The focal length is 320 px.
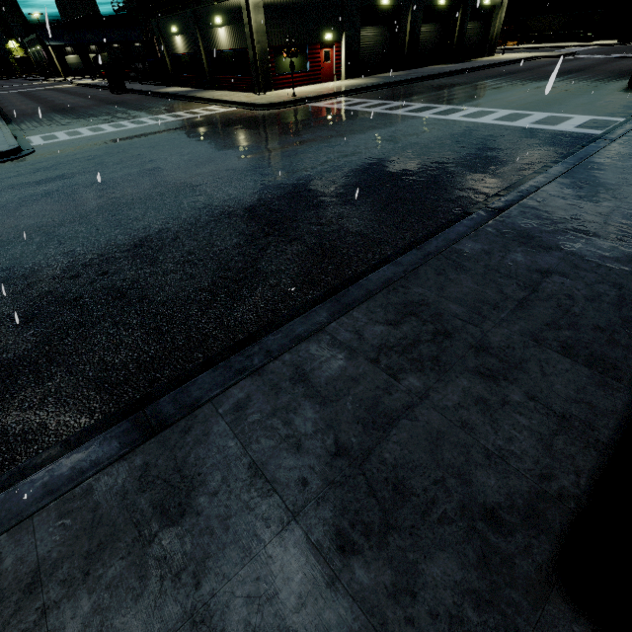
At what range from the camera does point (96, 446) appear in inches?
101

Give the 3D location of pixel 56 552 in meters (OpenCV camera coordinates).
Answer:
(-1.68, 1.53, 2.05)

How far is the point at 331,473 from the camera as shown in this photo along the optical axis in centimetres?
232

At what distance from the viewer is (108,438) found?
2.61m

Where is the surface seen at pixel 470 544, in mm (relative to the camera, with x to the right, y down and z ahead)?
(953, 1410, 1949)

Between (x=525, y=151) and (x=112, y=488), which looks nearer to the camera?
(x=112, y=488)

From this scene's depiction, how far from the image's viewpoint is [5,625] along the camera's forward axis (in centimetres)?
179

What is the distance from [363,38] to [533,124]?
72.0 ft

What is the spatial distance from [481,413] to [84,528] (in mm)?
3043

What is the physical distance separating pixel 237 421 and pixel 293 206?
5316mm

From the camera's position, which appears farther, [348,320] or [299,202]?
[299,202]

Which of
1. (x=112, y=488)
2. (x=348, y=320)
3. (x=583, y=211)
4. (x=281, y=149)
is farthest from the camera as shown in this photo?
(x=281, y=149)

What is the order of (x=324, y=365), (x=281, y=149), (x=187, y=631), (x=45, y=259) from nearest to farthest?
(x=187, y=631) < (x=324, y=365) < (x=45, y=259) < (x=281, y=149)

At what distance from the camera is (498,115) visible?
12.9m

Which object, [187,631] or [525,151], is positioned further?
[525,151]

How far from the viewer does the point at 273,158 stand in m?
9.96

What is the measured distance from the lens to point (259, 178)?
28.0ft

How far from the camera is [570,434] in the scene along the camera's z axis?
2.44m

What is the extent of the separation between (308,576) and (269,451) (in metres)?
0.83

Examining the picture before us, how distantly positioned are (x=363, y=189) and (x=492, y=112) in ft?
34.4

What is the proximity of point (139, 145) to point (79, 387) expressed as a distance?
1272 cm

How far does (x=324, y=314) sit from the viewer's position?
3645 millimetres

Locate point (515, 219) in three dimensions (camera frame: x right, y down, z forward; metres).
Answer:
(3.30, -1.59, 5.21)
